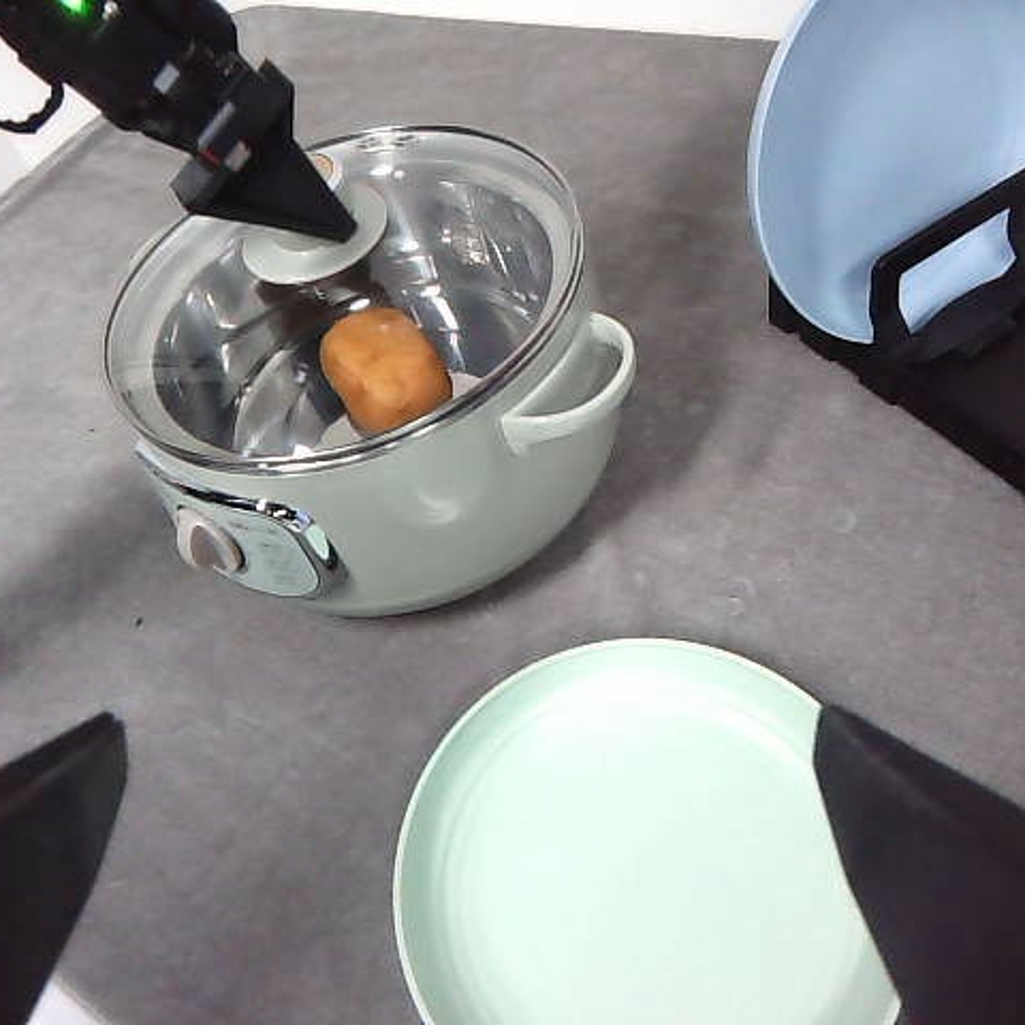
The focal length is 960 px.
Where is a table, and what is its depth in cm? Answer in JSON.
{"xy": [24, 554], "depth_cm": 60.2}
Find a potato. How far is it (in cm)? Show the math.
Pixel: (385, 368)
Opposite edges: (333, 393), (429, 337)
Size in pixels = sqrt((429 - 333)^2 + (393 - 337)^2) = 111 px
Actual size ≈ 5.9 cm
Depth = focal length * actual size / size in pixels = 960 * 5.9 / 111 = 51.0 cm
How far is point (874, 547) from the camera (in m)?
0.47
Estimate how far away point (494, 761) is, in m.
0.43
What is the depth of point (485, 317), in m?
0.54
